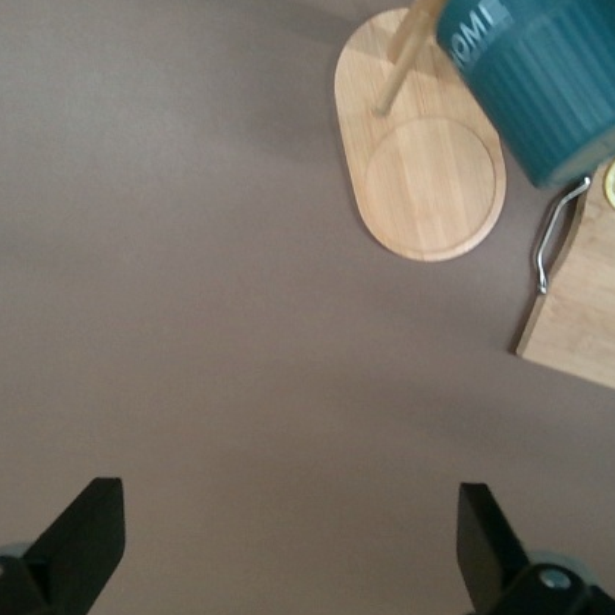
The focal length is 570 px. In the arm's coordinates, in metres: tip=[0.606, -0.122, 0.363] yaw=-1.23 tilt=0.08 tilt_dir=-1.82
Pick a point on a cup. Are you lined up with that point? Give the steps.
Cup: at (549, 44)
Spot straight below the gripper: (291, 315)
Error right in the image ≈ 0.115 m
Error up in the image ≈ 0.158 m
Image right, in the arm's axes = (cos(yaw), sin(yaw)) = (cos(-1.23), sin(-1.23)) = (0.334, -0.942)
Image up, in the arm's axes = (-sin(yaw), cos(yaw)) = (0.942, 0.334)
Move = error right × image right + error up × image up = 0.115 × (0.334, -0.942) + 0.158 × (0.942, 0.334) = (0.187, -0.056) m
Goal = tip + move = (0.606, -0.122) + (0.187, -0.056) = (0.793, -0.178) m
Length of the move = √(0.187² + (-0.056)²) = 0.195 m
Lined up (within 0.02 m)? 0.195 ≥ 0.02, so no
